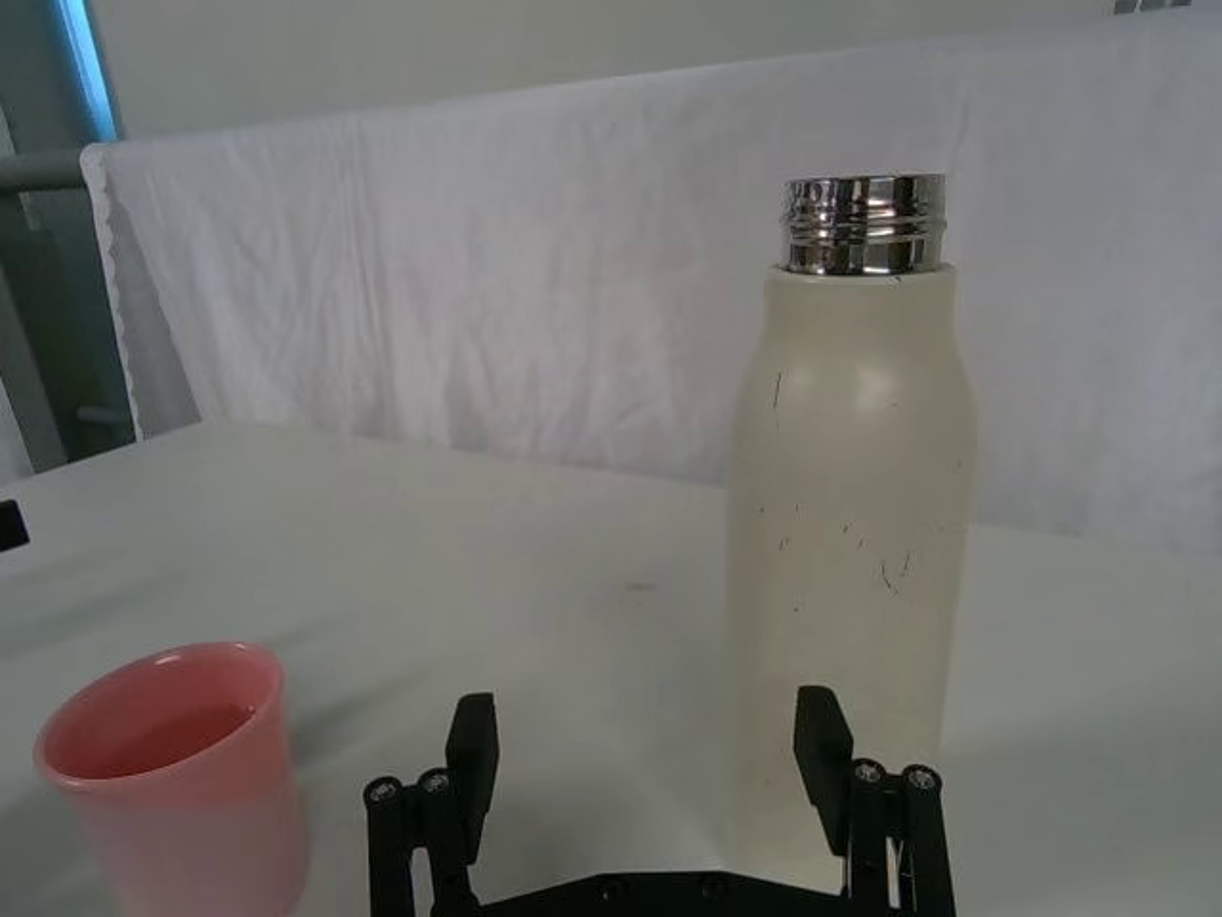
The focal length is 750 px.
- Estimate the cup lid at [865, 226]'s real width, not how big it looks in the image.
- 2.0 centimetres
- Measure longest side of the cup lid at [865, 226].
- 3.4 centimetres
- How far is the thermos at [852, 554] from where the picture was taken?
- 17.1 centimetres
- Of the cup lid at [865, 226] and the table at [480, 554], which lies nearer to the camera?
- The cup lid
